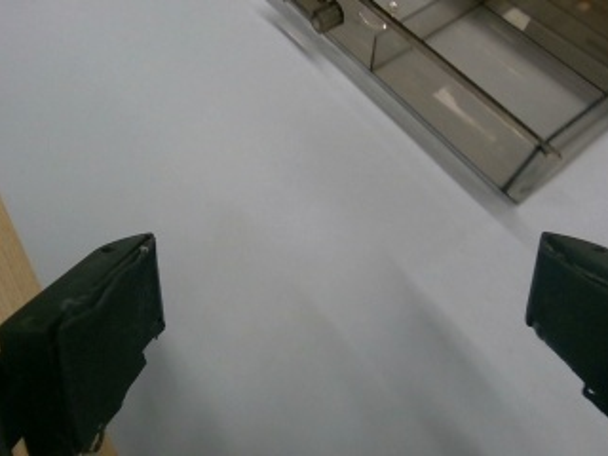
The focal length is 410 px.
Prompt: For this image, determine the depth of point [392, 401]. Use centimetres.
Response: 12.0

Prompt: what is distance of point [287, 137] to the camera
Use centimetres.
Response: 16.0

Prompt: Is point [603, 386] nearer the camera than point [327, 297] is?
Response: Yes

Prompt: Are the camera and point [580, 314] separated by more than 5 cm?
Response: Yes

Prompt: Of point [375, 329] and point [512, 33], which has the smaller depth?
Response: point [375, 329]

